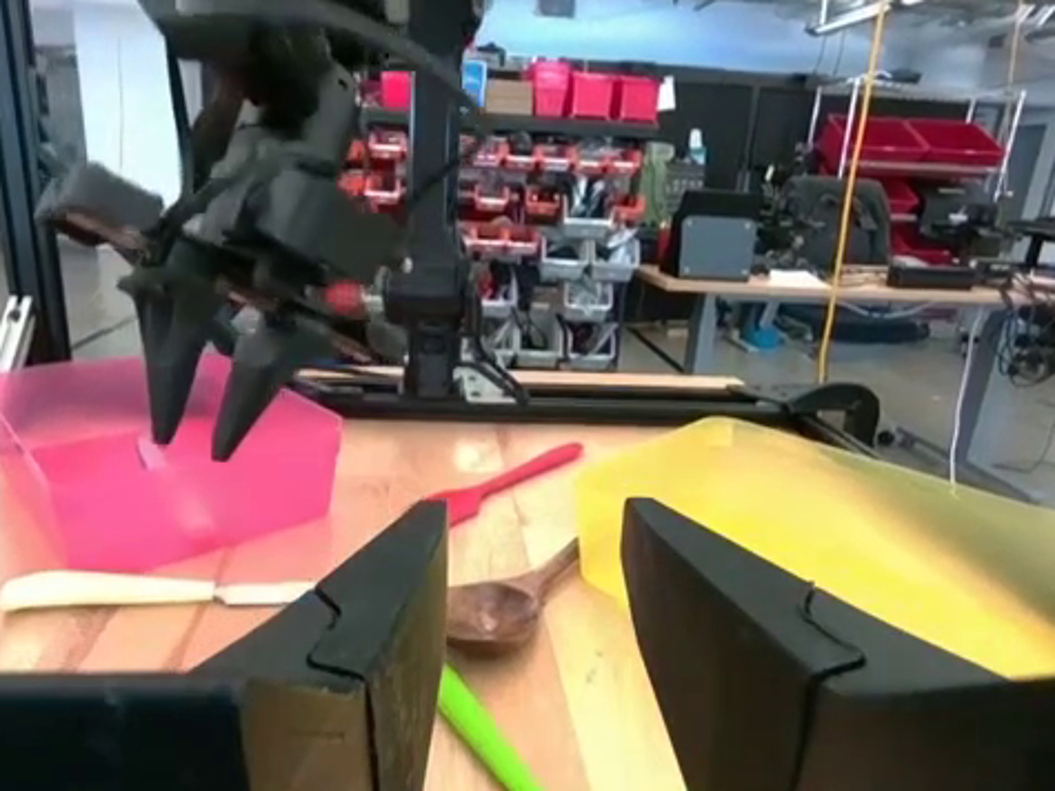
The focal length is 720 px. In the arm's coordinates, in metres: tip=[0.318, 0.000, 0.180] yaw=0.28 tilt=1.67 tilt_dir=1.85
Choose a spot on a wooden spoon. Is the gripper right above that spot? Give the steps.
Wooden spoon: pixel (505, 605)
Going straight down, the gripper lands: below the image
Gap right in the image ≈ 0.017 m
Gap up in the image ≈ 0.246 m
Image right, in the arm's axes = (cos(yaw), sin(yaw)) = (cos(0.28), sin(0.28)) = (0.961, 0.276)
Image up, in the arm's axes = (-sin(yaw), cos(yaw)) = (-0.276, 0.961)
Move = gap right × image right + gap up × image up = 0.017 × (0.961, 0.276) + 0.246 × (-0.276, 0.961) = (-0.052, 0.241) m
Target = tip + move = (0.318, 0.000) + (-0.052, 0.241) = (0.266, 0.241) m
Distance to move = √((-0.052)² + 0.241²) = 0.247 m
Lined up (within 0.02 m)? 0.247 ≥ 0.02, so no
